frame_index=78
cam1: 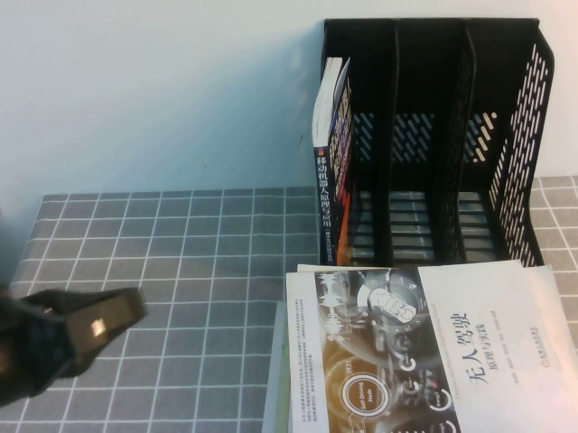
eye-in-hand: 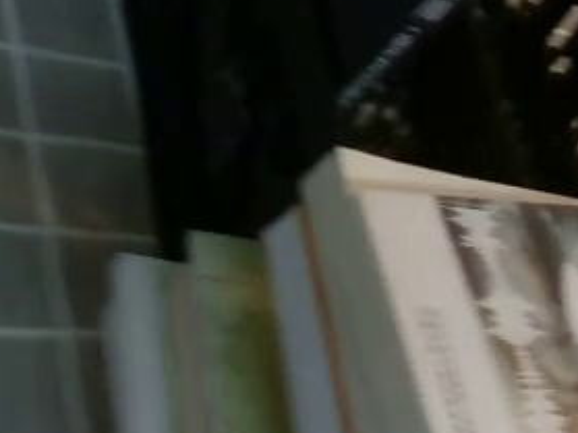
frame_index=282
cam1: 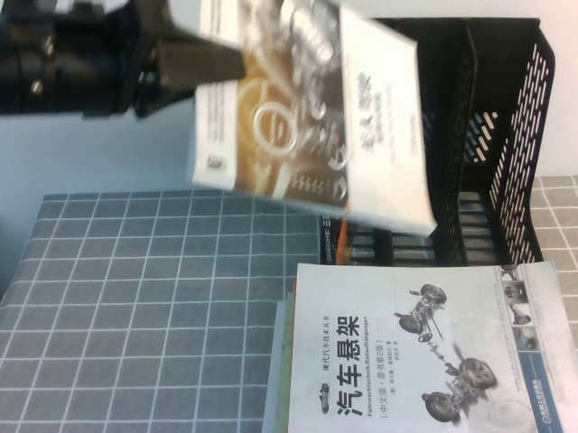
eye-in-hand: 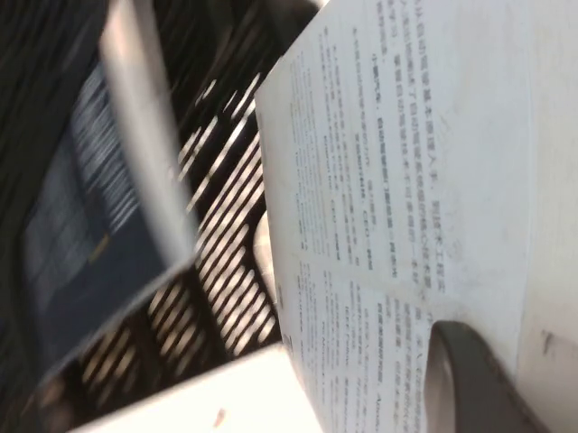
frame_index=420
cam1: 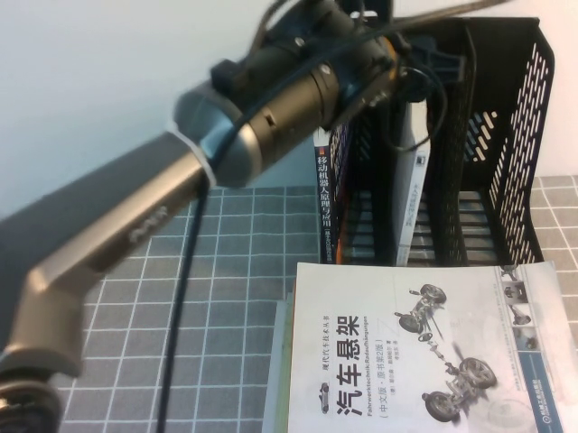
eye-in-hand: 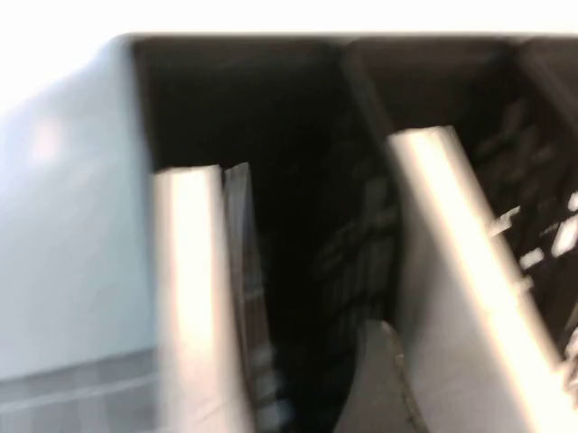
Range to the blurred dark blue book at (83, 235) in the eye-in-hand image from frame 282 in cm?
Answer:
29.0
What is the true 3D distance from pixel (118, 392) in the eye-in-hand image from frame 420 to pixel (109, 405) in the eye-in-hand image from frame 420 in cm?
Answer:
1.1
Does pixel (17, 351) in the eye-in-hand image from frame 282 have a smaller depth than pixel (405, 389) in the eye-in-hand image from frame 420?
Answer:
No
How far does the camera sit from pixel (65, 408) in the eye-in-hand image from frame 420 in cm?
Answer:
40.5
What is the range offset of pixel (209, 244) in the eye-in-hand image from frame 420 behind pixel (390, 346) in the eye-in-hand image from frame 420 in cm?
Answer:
7.5
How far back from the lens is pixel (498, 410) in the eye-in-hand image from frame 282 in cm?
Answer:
7.7
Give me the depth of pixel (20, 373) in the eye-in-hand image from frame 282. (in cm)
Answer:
35.8
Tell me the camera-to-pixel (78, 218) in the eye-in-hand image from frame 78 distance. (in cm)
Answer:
45.6
